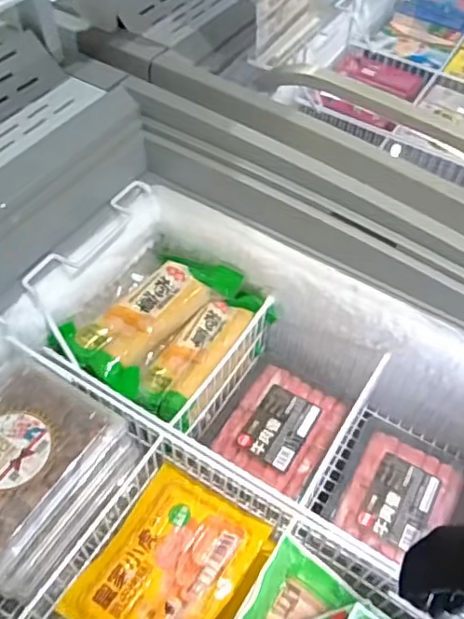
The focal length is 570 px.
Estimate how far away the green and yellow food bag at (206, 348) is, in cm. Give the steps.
Edges: (143, 407), (258, 294)
Real size: about 24.0 cm
Apparent size = sqrt((258 - 143)^2 + (407 - 294)^2) = 161 px
Distance from the camera = focal length * real size / apparent size = 570 * 24.0 / 161 = 85.0 cm
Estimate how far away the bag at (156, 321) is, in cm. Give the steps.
Edges: (222, 264), (103, 382)
Real size: about 24.5 cm
Apparent size = sqrt((222 - 103)^2 + (382 - 264)^2) = 168 px
Distance from the camera = focal length * real size / apparent size = 570 * 24.5 / 168 = 83.1 cm
